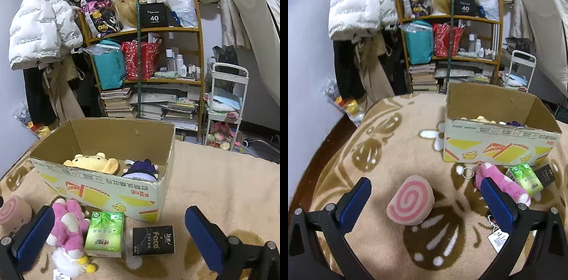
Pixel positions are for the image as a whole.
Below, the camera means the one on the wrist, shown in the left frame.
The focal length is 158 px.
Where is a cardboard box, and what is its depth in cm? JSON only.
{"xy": [99, 191], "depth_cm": 23.4}
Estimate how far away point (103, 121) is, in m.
0.321
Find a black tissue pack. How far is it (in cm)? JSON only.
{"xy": [152, 240], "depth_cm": 21.3}
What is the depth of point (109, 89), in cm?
96.3
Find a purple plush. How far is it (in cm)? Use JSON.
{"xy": [142, 168], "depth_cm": 29.0}
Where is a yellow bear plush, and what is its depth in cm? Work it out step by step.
Pixel: (92, 162)
Edges: (74, 157), (119, 166)
Size in the image = √((119 - 74)² + (166 - 157)²) = 46 px
Actual size ≈ 10.0 cm
Distance = focal length × actual size / size in the image = 158 × 10.0 / 46 = 34.3 cm
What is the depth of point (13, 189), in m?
0.391
